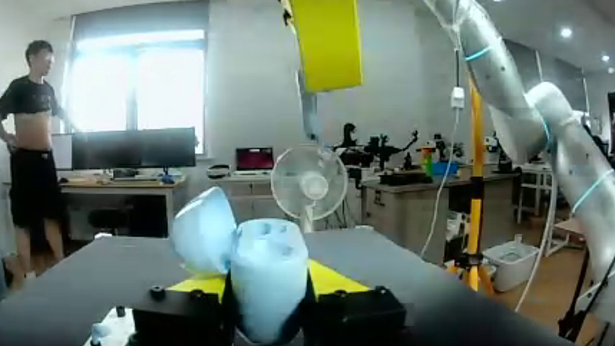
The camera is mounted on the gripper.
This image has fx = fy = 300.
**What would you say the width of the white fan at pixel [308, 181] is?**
Looks like 0.320 m.

